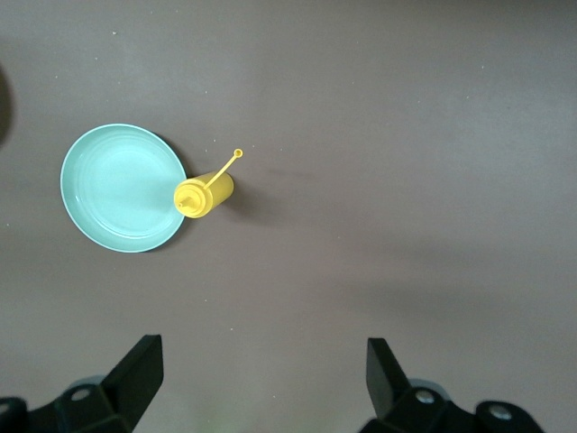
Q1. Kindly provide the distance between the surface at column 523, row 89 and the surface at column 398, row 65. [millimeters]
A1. About 189 mm.

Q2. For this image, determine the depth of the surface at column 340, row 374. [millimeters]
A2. Roughly 612 mm from the viewpoint.

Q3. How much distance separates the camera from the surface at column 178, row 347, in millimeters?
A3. I'd estimate 611 mm.

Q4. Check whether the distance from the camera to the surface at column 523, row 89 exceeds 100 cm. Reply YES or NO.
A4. NO

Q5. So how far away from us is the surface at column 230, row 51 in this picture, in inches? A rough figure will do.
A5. 20 in from the camera.

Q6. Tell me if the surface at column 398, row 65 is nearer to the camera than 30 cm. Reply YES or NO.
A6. NO

